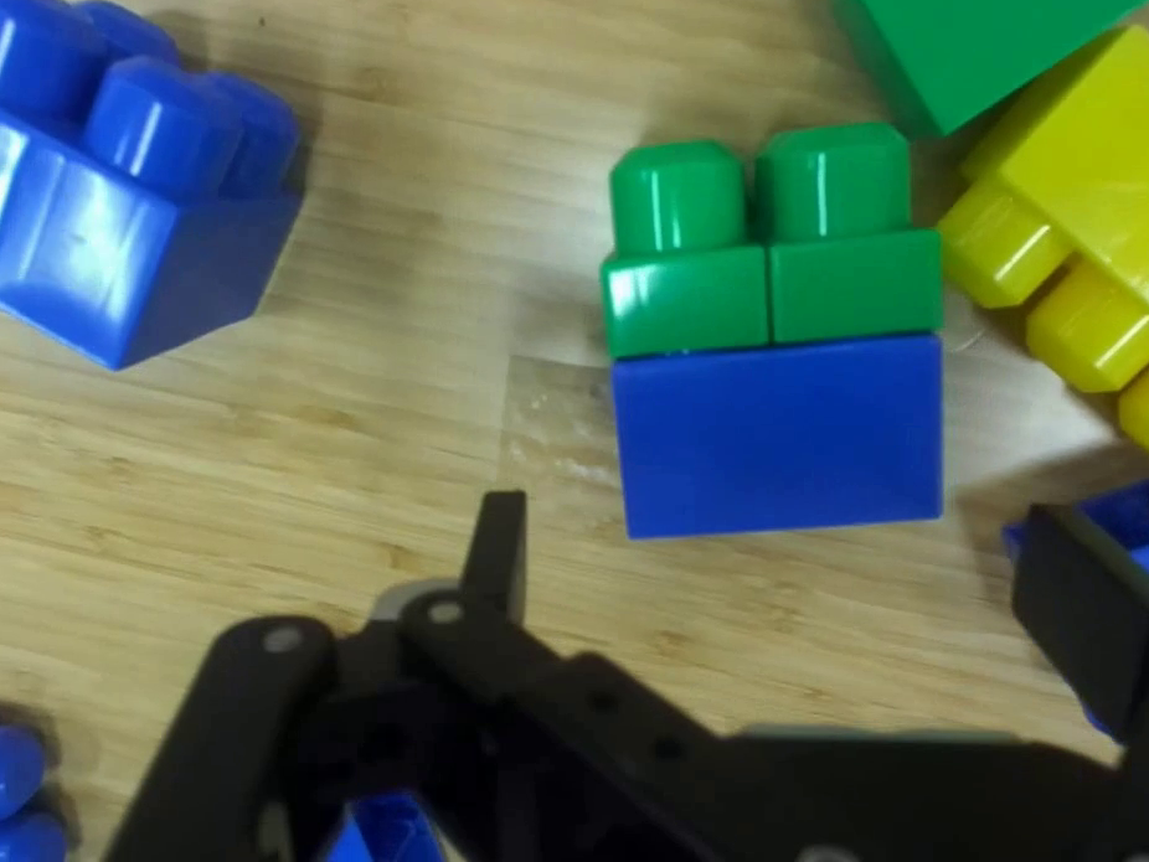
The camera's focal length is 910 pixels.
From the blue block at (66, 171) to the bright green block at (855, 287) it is 6.2 in.
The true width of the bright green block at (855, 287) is 0.7 in.
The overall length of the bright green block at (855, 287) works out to 1.3 in.
